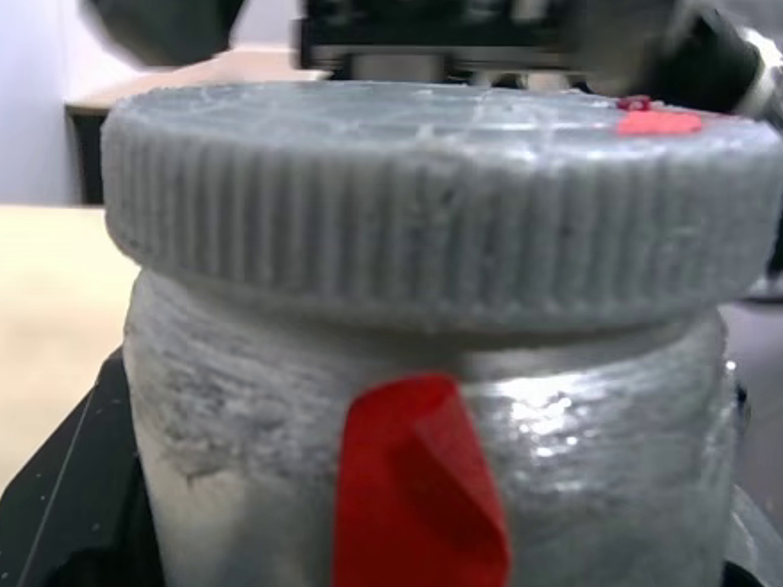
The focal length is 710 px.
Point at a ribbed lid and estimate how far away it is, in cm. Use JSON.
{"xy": [445, 188], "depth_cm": 5.4}
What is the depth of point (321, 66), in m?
0.168
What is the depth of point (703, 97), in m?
0.281
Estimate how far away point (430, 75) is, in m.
0.162
